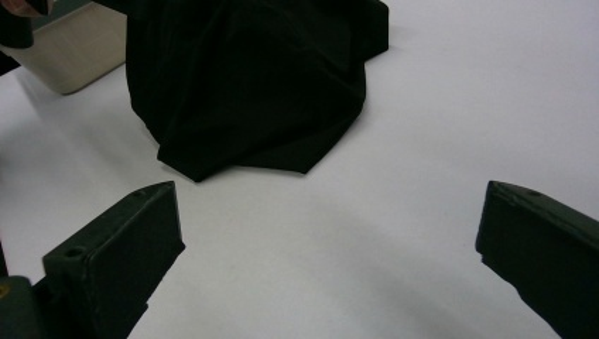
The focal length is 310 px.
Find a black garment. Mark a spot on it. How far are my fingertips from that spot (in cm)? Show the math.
Where the fingertips would meet: pixel (323, 192), depth ≈ 11.2 cm
Black garment: pixel (246, 79), depth ≈ 21.9 cm
Ahead = object depth - fingertip depth = 21.9 - 11.2 = 10.7 cm
Right of the fingertips ≈ -4.6 cm
Down from the fingertips ≈ -7.3 cm
Straight-line distance = √(ahead² + right² + down²) = √(10.7² + (-4.6)² + (-7.3)²) = 13.7 cm
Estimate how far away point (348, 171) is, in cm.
19.9
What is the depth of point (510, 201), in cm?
7.7
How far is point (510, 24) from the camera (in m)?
0.256
